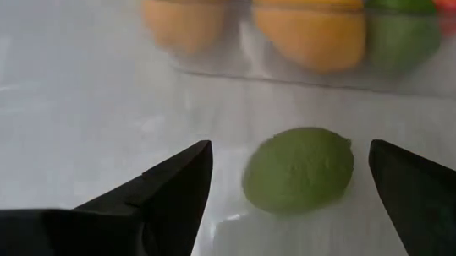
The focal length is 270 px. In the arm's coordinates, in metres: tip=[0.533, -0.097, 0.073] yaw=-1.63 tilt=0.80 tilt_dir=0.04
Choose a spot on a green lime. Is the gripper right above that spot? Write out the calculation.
Green lime: at (299, 169)
Where the gripper would land: (292, 168)
Error right in the image ~ 0.003 m
Error up in the image ~ 0.000 m
Image right, in the arm's axes = (cos(yaw), sin(yaw)) = (cos(-1.63), sin(-1.63)) = (-0.059, -0.998)
Image up, in the arm's axes = (-sin(yaw), cos(yaw)) = (0.998, -0.059)
Move = error right * image right + error up * image up = 0.003 * (-0.059, -0.998) + 0.000 * (0.998, -0.059) = (0.000, -0.003) m
Target = tip + move = (0.533, -0.097) + (0.000, -0.003) = (0.533, -0.100) m
Length of the move = sqrt(0.000**2 + (-0.003)**2) = 0.003 m
Lined up (within 0.02 m)? 0.003 < 0.02, so yes
